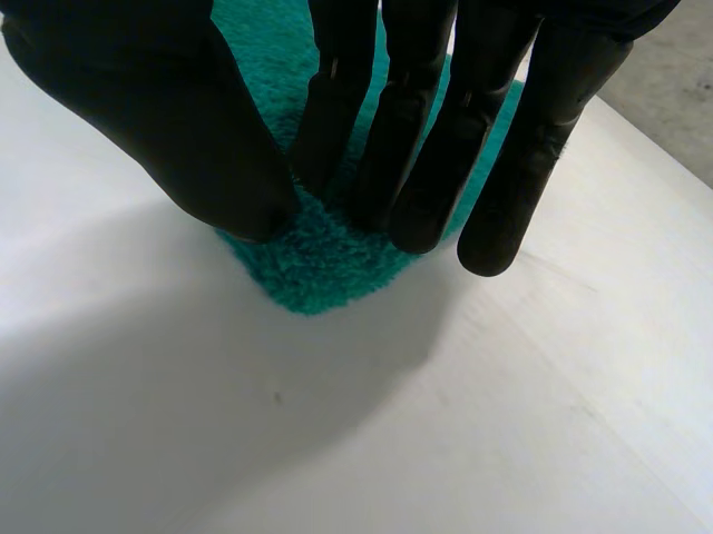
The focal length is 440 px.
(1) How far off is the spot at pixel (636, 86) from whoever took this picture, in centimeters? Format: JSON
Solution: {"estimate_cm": 56.6}
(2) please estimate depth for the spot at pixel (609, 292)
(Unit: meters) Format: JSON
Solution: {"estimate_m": 0.215}
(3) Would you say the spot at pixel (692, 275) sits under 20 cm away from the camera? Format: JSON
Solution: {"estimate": false}
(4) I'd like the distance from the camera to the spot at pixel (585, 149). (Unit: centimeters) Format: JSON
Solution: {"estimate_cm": 37.2}
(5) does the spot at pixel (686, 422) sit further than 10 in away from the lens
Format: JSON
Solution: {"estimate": false}
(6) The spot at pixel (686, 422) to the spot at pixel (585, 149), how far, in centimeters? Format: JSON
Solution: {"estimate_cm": 25.5}
